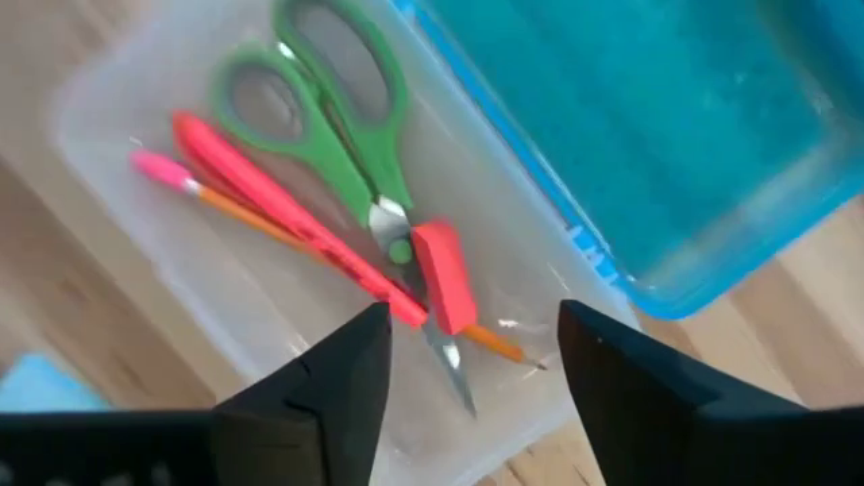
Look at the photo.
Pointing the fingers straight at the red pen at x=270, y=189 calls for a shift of 8.3 centimeters to the left and 1.2 centimeters up.
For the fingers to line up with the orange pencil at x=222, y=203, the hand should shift 10.7 centimeters to the left.
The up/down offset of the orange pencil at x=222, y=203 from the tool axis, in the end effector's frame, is 0.5 centimeters up.
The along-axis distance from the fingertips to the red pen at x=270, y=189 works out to 8.7 centimeters.
